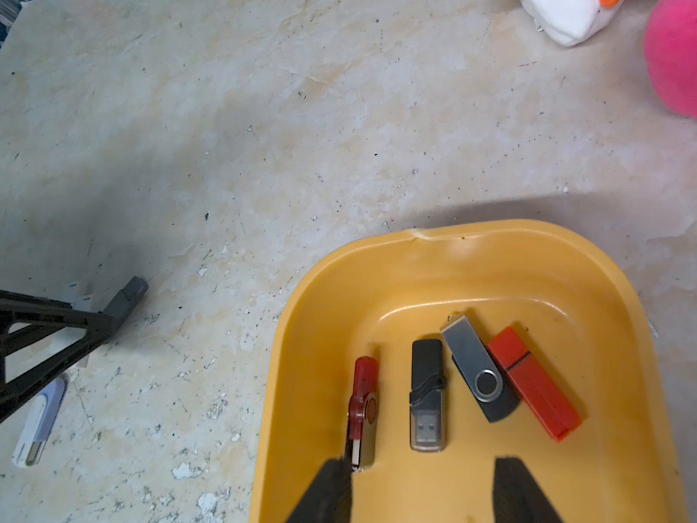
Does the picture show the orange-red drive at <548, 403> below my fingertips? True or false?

False.

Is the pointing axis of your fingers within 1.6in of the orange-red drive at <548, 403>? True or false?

False.

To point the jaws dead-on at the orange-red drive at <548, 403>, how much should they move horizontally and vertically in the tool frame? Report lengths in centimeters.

7.0 right and 6.2 down

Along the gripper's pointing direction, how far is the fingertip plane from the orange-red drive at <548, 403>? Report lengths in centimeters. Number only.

8.4

